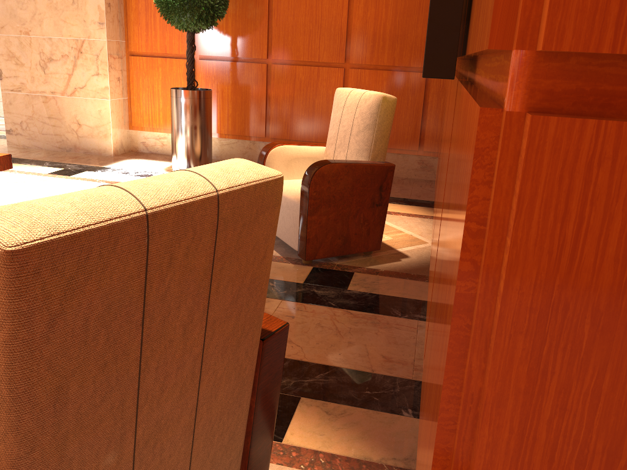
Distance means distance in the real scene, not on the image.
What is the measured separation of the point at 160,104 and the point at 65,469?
18.1ft

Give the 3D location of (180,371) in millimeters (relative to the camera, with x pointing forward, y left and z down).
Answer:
(929, 228, 271)

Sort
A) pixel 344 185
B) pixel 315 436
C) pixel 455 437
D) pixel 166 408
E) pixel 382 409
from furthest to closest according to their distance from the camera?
pixel 344 185
pixel 382 409
pixel 315 436
pixel 166 408
pixel 455 437

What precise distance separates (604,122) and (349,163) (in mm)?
2605

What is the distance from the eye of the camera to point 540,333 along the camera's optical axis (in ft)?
1.57

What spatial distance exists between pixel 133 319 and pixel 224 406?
0.40m

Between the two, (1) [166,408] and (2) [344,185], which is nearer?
(1) [166,408]

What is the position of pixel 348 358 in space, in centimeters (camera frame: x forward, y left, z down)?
(217, -14, 58)

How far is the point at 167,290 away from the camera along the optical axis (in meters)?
0.83

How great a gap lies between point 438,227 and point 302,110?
4.27 metres

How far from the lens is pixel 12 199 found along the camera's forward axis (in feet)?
13.4

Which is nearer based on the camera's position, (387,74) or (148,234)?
(148,234)

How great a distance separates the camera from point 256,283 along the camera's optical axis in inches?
41.2

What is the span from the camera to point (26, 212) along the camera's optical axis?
0.65m

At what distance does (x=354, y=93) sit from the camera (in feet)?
11.0

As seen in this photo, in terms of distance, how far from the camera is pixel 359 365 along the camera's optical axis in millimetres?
2124

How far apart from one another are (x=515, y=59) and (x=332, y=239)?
105 inches

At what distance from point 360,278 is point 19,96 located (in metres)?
4.82

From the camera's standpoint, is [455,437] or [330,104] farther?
[330,104]

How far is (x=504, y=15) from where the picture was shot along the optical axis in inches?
18.2

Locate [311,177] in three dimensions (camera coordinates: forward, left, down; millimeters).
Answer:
(2933, 8, -192)

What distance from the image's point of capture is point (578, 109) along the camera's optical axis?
45cm

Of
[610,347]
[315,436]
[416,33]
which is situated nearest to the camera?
[610,347]
